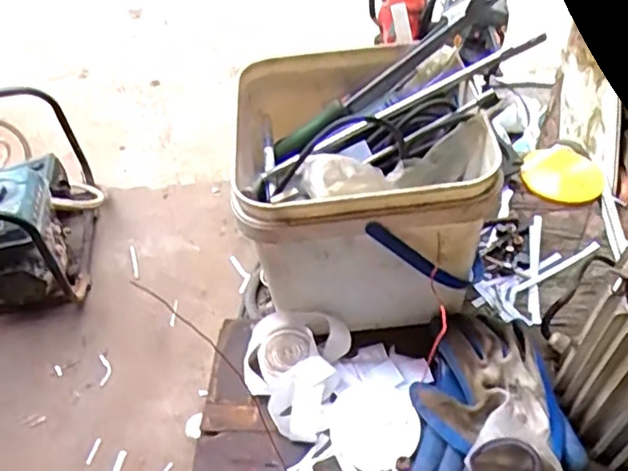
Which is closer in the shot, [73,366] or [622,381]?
[622,381]

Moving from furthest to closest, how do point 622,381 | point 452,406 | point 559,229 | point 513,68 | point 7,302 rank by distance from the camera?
1. point 513,68
2. point 7,302
3. point 559,229
4. point 452,406
5. point 622,381

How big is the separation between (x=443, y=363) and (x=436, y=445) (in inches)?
2.67

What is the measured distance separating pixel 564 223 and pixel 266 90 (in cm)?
33.8

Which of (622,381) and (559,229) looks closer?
(622,381)

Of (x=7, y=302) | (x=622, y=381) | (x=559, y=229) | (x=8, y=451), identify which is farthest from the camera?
(x=7, y=302)

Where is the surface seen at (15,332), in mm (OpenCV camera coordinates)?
(-681, 222, 1394)

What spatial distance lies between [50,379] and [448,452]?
1.115 metres

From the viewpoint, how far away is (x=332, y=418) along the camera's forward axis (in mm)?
521

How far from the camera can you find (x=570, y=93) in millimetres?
1163

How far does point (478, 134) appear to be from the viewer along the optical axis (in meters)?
0.479

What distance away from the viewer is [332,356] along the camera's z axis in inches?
21.29

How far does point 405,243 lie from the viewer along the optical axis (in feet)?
1.535

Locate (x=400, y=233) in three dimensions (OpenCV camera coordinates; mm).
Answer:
(65, -1, 457)

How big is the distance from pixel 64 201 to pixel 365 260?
3.729ft

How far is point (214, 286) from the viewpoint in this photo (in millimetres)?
1557

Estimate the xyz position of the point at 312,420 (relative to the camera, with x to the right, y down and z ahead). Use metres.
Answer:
(-0.001, 0.155, 0.514)

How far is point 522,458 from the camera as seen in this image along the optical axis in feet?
1.487

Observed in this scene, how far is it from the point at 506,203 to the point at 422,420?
269mm

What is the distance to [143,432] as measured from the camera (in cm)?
127.5

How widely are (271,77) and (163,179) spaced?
1.510 m

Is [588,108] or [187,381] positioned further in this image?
[187,381]

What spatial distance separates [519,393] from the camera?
496mm
